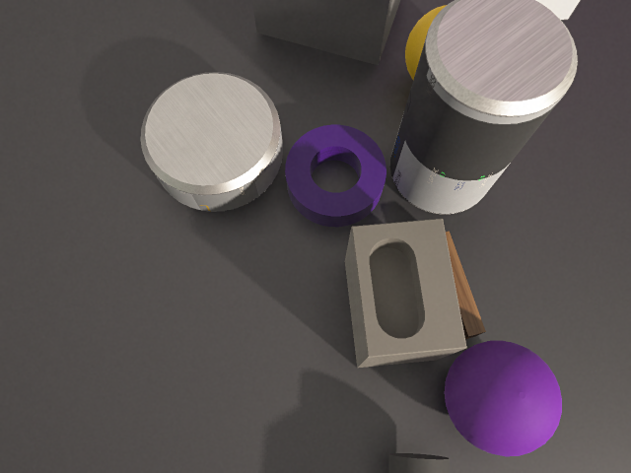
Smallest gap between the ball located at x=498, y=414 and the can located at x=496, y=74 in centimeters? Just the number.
8.3
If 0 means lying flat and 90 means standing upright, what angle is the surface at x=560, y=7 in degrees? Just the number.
90
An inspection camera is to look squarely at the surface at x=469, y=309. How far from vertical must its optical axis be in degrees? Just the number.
0
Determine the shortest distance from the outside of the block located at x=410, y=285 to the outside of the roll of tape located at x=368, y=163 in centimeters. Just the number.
2.3
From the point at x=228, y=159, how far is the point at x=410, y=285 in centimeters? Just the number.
12.8
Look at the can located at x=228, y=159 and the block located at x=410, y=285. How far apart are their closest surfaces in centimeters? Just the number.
6.8
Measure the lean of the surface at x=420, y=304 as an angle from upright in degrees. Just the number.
4
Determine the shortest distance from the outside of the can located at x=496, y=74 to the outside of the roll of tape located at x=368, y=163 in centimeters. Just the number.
0.5
